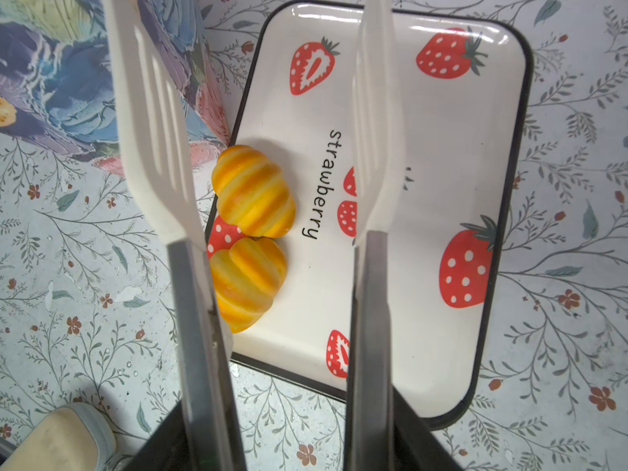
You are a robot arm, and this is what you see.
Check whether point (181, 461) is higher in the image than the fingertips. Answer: No
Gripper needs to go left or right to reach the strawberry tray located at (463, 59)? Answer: Right
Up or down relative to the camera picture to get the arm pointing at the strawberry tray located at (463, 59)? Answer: Up
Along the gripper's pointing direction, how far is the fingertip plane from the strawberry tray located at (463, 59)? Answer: 25.1 centimetres
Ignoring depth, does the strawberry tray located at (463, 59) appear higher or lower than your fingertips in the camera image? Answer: Higher
